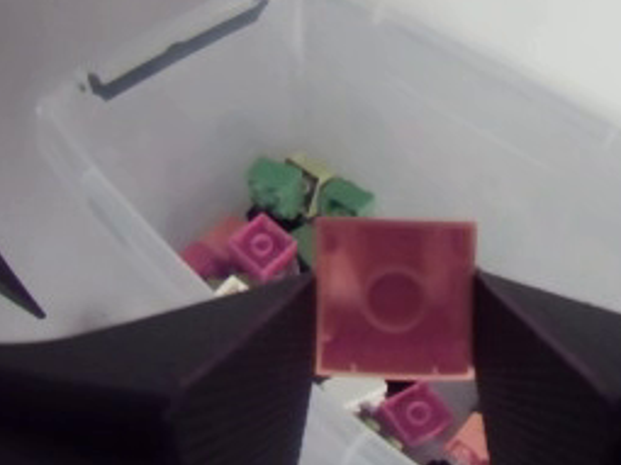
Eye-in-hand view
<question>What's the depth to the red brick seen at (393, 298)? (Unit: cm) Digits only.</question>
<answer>10</answer>
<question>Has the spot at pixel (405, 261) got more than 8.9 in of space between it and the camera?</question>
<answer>nope</answer>
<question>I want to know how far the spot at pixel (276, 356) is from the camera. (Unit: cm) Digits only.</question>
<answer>8</answer>
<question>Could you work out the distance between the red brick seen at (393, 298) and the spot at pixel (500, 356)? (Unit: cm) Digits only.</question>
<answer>3</answer>
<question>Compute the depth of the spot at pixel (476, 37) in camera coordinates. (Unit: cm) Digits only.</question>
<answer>54</answer>
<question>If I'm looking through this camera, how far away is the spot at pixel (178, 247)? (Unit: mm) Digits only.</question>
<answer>361</answer>
